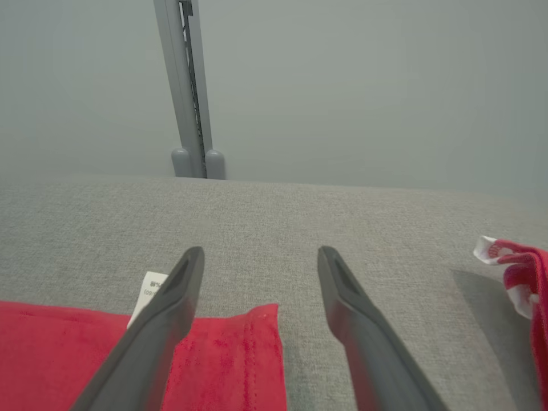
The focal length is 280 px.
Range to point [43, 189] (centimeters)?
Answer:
25.8 cm
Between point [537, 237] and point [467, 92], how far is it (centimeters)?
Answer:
36.8 cm
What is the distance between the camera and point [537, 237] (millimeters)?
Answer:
231 mm
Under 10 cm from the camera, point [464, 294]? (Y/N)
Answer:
N
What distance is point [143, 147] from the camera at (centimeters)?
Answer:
58.5 cm
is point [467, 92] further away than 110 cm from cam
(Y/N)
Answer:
N
